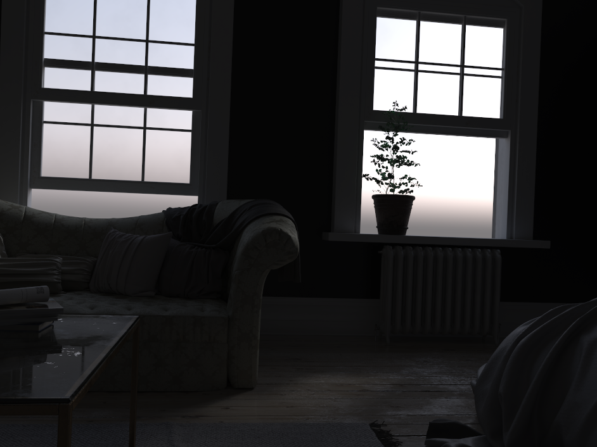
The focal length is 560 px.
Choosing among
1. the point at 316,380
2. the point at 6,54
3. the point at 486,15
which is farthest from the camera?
the point at 486,15

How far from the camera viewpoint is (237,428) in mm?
2590

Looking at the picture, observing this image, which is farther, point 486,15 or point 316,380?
point 486,15

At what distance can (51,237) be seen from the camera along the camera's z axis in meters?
4.01

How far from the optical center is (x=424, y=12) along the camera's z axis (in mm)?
5028

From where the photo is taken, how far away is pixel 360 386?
3.39 meters

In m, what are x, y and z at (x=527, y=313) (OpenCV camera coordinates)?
(2.13, 0.84, 5.24)

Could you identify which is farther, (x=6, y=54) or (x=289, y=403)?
(x=6, y=54)

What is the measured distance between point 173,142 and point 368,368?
97.0 inches

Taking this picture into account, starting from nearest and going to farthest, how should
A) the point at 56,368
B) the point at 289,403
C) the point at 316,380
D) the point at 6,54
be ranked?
the point at 56,368 → the point at 289,403 → the point at 316,380 → the point at 6,54

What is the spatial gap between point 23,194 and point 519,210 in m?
4.26

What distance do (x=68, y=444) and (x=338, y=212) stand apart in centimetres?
382

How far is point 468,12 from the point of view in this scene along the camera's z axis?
5.07 metres

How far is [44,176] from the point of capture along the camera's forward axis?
4.63 m

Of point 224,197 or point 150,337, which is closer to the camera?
point 150,337

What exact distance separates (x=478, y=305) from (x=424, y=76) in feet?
6.79

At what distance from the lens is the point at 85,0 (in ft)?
15.2

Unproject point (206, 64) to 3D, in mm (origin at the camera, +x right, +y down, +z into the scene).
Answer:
(-777, -1337, 4738)

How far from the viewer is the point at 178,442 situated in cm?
238

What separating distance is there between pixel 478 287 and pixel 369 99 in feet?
6.17

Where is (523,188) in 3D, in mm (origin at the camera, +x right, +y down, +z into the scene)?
(2039, -312, 5112)

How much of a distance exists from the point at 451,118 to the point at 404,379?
252 centimetres

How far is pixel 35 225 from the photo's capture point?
4.01 m
